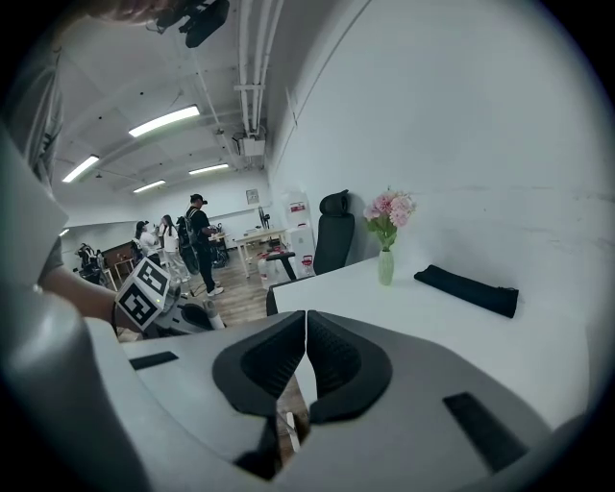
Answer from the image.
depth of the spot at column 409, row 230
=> 575 millimeters
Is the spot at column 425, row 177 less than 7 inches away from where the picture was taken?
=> No
